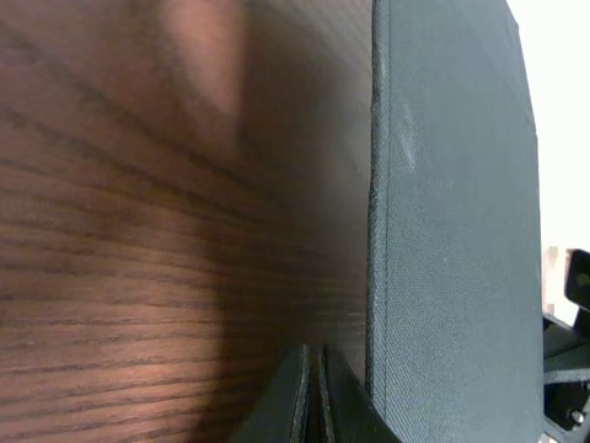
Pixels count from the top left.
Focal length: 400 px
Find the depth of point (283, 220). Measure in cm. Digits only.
17.9
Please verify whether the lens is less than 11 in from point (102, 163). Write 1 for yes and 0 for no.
1
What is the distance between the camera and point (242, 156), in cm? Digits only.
16.0
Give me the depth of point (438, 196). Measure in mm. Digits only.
120
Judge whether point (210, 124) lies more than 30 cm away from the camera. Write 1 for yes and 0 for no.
0
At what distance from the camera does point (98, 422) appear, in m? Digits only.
0.118
